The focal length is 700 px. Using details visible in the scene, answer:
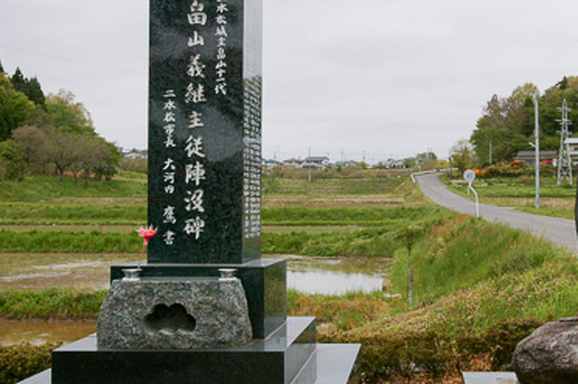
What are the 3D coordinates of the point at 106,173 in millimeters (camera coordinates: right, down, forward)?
(-12750, -1360, 52929)

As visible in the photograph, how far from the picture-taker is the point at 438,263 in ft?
52.4

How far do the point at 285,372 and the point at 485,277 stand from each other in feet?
31.0

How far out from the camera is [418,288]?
15.5m

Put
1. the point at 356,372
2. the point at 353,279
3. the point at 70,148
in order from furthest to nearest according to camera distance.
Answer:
the point at 70,148
the point at 353,279
the point at 356,372

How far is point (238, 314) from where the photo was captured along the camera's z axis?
3.68 m

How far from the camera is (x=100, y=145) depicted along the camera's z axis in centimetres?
5340

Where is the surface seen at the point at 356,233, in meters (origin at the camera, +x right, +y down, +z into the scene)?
(2.57, 1.57, 26.21)

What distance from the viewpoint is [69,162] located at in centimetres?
4969

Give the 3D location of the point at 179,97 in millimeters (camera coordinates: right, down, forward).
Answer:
(-595, -532, 4069)

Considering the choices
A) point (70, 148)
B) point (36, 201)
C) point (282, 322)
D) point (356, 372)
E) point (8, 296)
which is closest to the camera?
point (282, 322)

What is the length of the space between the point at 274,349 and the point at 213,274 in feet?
2.07

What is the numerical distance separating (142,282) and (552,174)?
57290mm

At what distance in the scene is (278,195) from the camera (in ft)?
167

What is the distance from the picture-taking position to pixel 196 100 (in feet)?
13.3

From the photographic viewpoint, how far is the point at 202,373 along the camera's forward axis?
11.7 feet

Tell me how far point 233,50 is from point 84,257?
20.1 meters

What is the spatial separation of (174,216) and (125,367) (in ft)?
2.89

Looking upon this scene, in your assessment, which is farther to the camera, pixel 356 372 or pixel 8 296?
pixel 8 296

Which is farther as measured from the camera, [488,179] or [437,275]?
[488,179]

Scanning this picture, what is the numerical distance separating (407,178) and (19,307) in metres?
63.0

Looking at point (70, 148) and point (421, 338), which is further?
point (70, 148)

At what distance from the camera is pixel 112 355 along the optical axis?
3639mm
